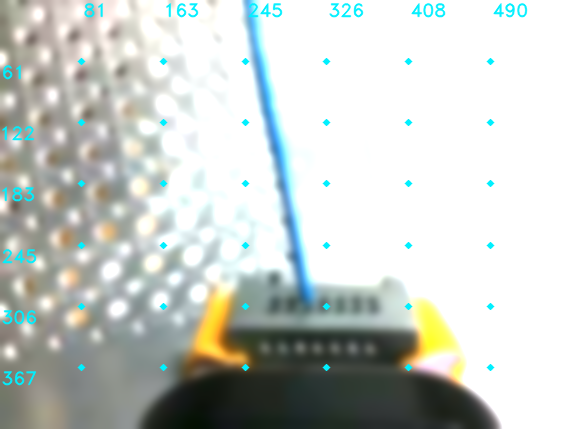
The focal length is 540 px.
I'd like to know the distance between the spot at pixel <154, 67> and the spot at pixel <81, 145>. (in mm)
55mm

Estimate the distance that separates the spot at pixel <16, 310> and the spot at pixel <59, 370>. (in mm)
36mm

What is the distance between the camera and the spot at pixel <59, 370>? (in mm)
271mm

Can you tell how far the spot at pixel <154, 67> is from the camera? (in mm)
287mm

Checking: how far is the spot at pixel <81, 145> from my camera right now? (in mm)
277mm

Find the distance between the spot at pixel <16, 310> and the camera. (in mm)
268mm

